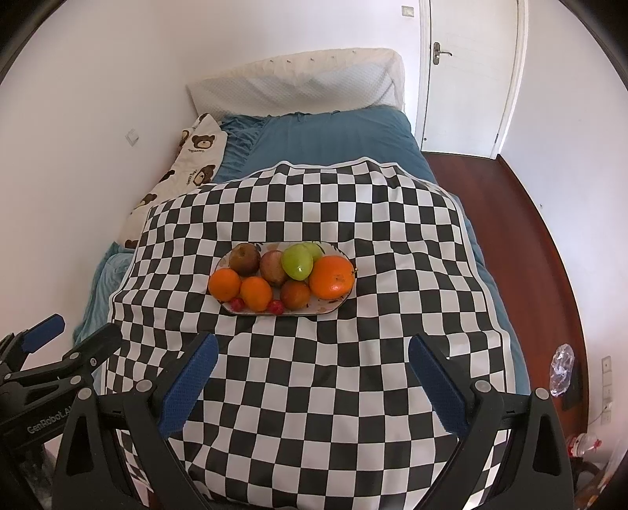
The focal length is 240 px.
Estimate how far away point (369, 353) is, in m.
0.366
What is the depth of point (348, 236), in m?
0.508
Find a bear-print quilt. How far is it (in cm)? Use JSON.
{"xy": [188, 165], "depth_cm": 120.2}
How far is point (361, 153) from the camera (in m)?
1.102
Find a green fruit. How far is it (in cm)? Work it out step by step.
Pixel: (297, 262)
Edge pixels: (293, 244), (303, 280)
Apparent span = √((303 − 293)² + (280 − 244)²) = 37 px
Actual span ≈ 6.3 cm
Depth = focal length × actual span / apparent span = 240 × 6.3 / 37 = 40.9 cm
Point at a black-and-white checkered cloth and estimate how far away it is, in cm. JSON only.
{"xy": [314, 392], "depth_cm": 33.7}
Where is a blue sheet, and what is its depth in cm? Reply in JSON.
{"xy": [334, 133], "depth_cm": 124.5}
